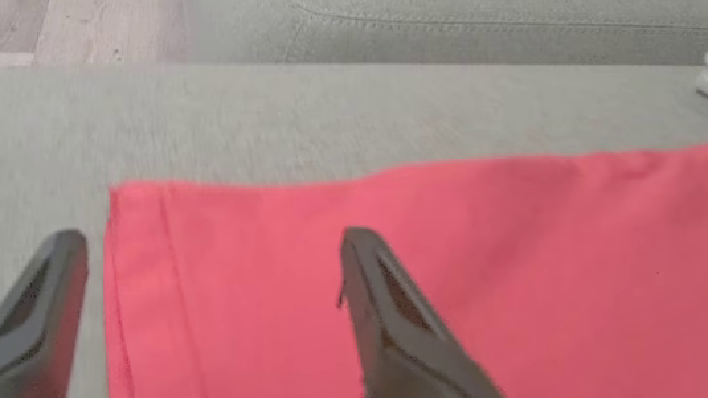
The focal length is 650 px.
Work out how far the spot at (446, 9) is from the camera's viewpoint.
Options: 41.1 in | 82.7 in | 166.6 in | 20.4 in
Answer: 20.4 in
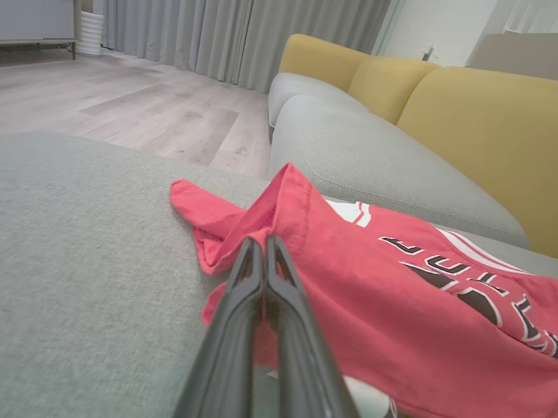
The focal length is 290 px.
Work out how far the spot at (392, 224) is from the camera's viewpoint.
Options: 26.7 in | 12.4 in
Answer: 12.4 in
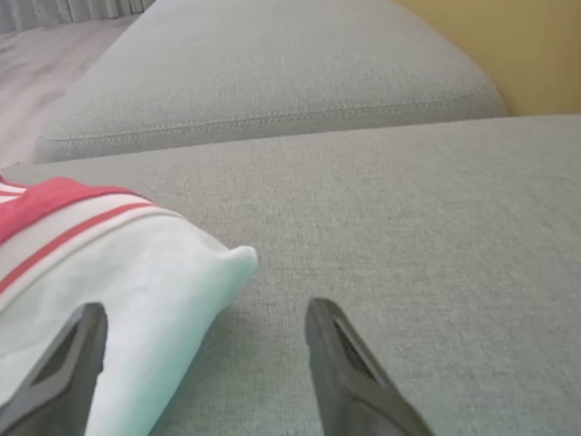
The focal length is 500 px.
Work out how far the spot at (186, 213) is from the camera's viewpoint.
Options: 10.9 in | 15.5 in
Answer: 10.9 in
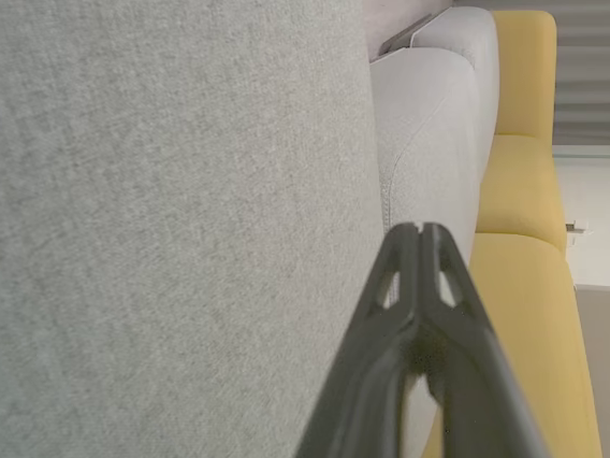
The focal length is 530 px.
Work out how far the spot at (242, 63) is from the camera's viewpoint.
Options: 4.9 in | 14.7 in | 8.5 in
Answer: 8.5 in
